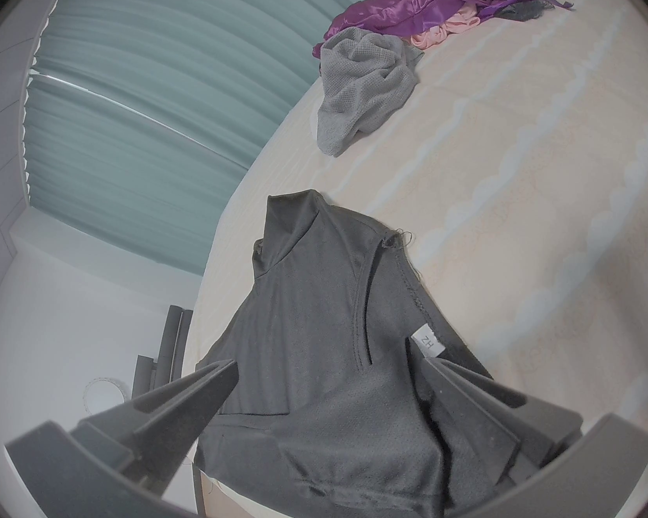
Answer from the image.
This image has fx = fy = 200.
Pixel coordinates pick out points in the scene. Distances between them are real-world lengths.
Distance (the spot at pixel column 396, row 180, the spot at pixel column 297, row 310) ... 17cm
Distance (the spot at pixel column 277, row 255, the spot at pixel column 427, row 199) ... 23cm
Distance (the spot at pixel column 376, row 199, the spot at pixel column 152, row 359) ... 254cm
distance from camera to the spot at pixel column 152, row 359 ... 156cm
